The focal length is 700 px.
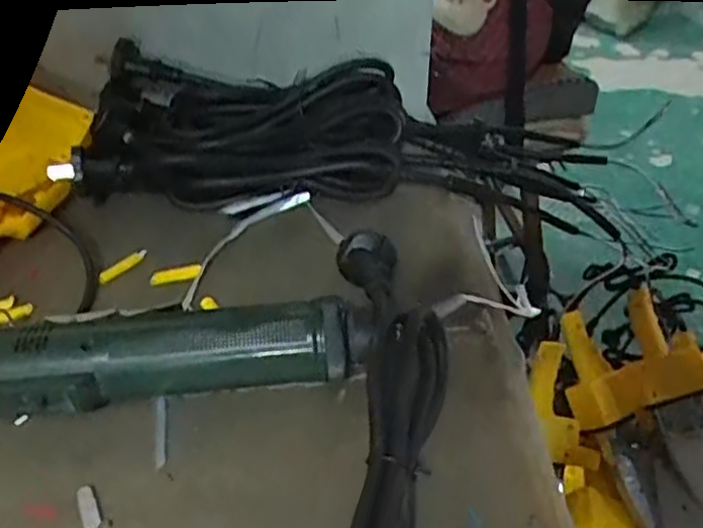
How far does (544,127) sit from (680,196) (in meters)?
0.72

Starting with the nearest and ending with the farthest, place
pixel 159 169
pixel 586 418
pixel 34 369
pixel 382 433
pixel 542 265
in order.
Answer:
1. pixel 382 433
2. pixel 34 369
3. pixel 159 169
4. pixel 586 418
5. pixel 542 265

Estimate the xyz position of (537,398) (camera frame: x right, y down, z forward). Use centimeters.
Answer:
(25.1, 18.0, 94.2)

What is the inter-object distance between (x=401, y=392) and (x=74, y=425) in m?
0.16

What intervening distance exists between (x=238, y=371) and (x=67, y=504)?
95 mm

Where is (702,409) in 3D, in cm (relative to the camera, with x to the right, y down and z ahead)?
(46.3, 19.1, 92.2)

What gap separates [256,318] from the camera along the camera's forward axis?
0.35m

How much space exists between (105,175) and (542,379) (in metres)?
0.67

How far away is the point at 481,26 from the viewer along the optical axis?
920 mm

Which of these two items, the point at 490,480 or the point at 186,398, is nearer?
the point at 490,480

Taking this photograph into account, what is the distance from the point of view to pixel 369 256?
0.38 m

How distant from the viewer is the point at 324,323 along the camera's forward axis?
337 mm

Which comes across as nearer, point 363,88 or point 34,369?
point 34,369

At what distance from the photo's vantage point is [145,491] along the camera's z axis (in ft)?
1.03

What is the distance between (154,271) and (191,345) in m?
0.11

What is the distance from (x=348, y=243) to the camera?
1.268 feet

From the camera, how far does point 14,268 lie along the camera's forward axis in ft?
1.42

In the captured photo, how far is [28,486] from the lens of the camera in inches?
12.56

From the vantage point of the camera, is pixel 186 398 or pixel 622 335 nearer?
pixel 186 398

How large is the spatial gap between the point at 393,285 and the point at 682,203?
1.42 meters

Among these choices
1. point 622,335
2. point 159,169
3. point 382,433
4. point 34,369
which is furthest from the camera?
point 622,335

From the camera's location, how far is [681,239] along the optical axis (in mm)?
1381

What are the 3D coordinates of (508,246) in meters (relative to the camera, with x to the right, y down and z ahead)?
(0.298, -0.034, 1.326)
